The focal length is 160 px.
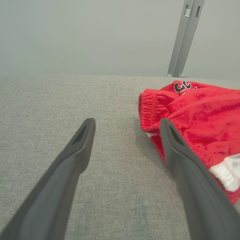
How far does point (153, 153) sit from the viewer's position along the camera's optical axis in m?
0.197

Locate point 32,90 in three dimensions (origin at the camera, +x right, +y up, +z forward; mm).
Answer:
(-163, 56, 301)

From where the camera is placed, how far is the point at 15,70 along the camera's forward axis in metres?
0.624

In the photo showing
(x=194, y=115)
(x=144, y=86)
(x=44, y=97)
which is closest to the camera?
(x=194, y=115)

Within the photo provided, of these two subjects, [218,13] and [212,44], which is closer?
[218,13]

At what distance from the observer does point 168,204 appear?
15.5 centimetres

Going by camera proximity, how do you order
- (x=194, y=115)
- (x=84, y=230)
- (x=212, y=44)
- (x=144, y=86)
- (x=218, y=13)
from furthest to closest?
(x=212, y=44) → (x=218, y=13) → (x=144, y=86) → (x=194, y=115) → (x=84, y=230)

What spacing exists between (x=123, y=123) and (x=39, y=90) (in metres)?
0.174

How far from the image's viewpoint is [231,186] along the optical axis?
0.459 feet

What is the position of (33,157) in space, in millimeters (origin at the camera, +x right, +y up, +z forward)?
(-98, -42, 186)

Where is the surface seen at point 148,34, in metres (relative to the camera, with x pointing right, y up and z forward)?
(0.104, 0.318, 0.589)

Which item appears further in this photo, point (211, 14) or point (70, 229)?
point (211, 14)

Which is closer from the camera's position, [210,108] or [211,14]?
[210,108]

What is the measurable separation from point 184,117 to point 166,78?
0.220m

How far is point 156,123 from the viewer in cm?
19.5

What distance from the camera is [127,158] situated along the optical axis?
0.621 feet

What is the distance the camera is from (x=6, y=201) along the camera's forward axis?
0.150 meters

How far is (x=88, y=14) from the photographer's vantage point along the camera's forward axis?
53.1 cm

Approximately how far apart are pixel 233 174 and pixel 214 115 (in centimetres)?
7.5

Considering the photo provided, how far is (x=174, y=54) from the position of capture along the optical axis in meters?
0.648

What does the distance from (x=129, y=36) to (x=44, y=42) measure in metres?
0.308

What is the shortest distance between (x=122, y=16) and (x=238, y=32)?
1.529 feet

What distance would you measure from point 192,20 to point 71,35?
0.441 m
